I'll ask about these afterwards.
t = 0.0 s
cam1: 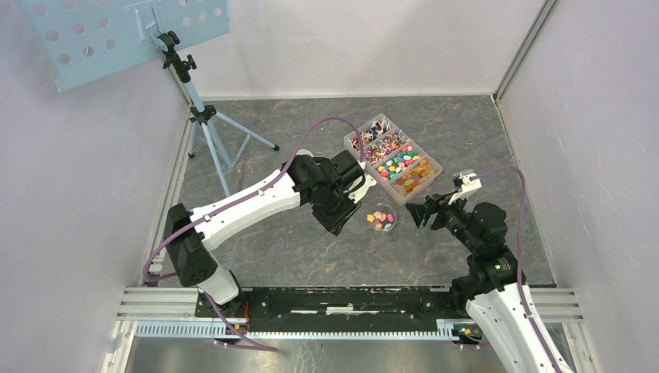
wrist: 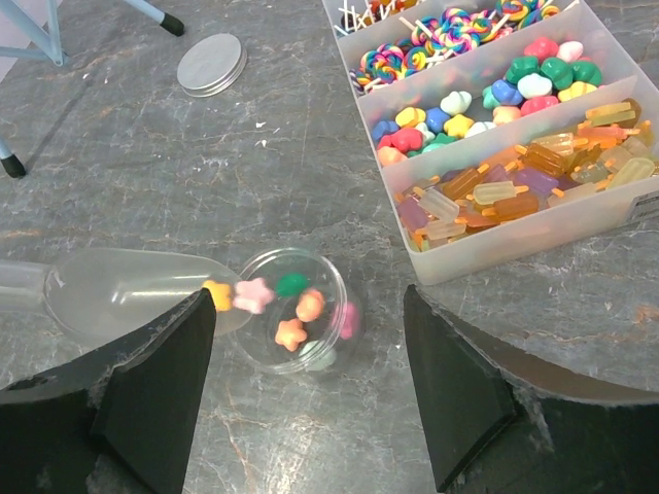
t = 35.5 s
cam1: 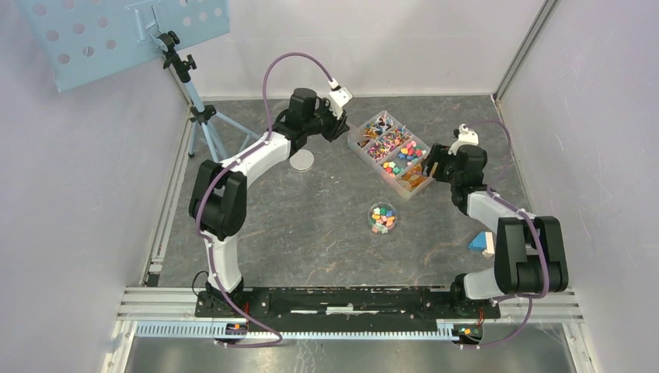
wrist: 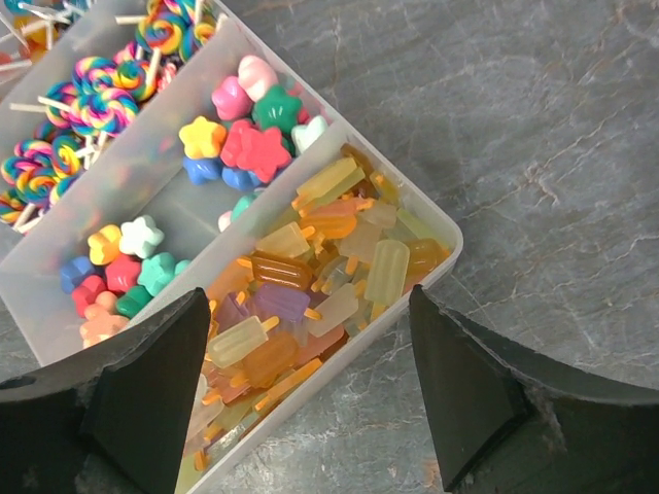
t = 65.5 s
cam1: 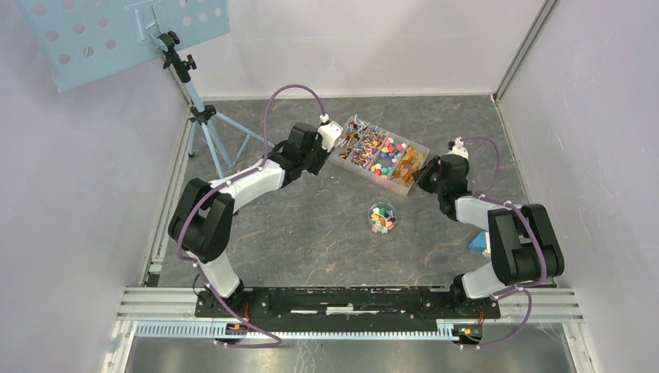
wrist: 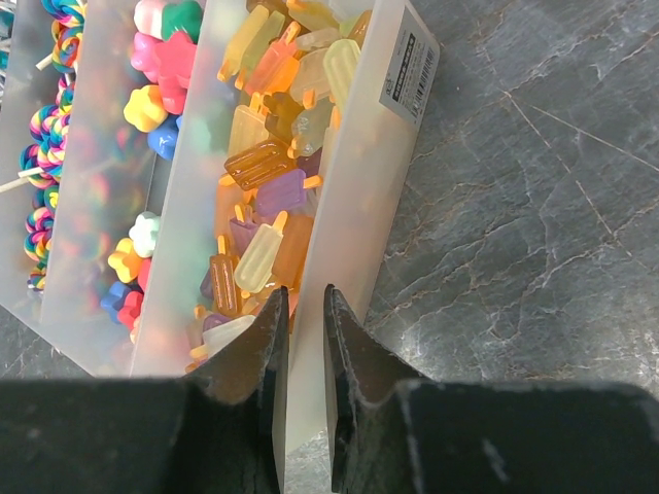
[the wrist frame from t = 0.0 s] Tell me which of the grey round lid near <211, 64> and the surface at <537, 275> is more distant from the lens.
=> the grey round lid near <211, 64>
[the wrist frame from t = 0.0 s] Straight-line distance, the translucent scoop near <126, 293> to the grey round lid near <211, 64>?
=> around 13.1 inches
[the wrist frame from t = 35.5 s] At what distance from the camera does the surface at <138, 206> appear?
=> around 9.7 inches
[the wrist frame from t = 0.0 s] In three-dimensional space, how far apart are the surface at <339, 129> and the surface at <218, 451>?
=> around 11.3 inches
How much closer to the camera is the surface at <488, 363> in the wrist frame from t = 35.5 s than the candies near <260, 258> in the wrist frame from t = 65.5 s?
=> 3.6 inches
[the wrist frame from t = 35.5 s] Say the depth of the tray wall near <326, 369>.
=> around 7.5 inches
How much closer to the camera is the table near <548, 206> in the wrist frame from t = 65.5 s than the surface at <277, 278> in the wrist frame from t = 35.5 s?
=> 1.8 inches
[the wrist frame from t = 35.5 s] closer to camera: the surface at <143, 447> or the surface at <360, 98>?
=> the surface at <143, 447>
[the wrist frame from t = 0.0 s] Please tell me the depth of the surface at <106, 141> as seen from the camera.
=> around 20.1 inches
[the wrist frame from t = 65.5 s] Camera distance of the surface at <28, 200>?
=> around 10.5 inches
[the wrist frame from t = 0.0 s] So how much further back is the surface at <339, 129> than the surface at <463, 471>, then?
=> around 12.5 inches
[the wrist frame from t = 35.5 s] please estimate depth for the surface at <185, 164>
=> around 9.4 inches
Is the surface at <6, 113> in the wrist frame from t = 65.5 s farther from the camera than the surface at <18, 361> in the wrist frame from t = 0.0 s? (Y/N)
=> N
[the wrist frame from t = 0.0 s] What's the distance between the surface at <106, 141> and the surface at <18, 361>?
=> around 10.1 inches
